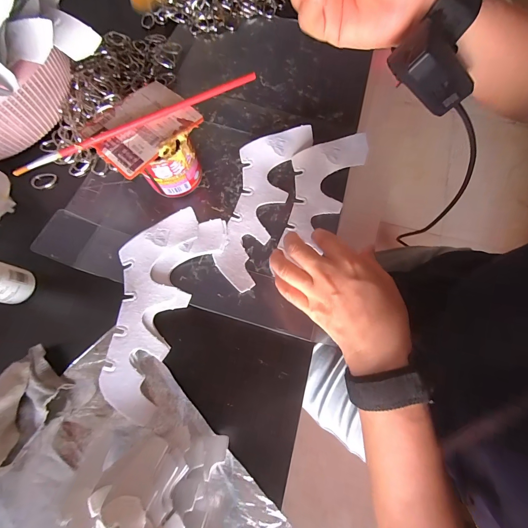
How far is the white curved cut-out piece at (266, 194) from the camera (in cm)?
34.4
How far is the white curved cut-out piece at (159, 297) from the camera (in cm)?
30.9
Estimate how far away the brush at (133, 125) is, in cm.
29.5
